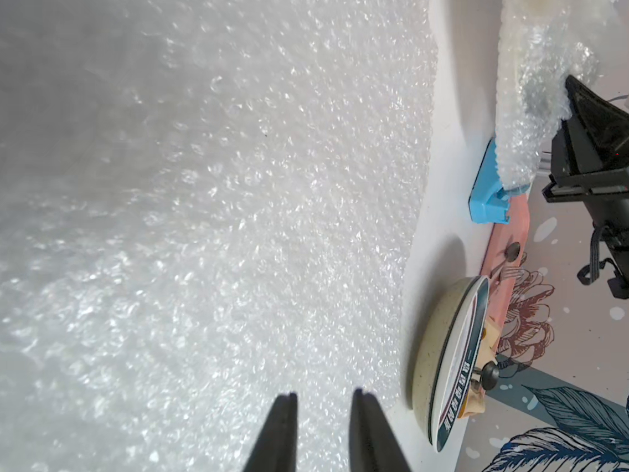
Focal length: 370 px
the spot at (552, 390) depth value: 76.3 centimeters
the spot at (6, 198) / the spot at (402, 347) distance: 33.7 centimeters
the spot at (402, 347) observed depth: 37.1 centimeters
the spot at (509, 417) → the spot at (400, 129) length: 75.8 centimeters
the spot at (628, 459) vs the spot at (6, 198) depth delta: 58.5 centimeters
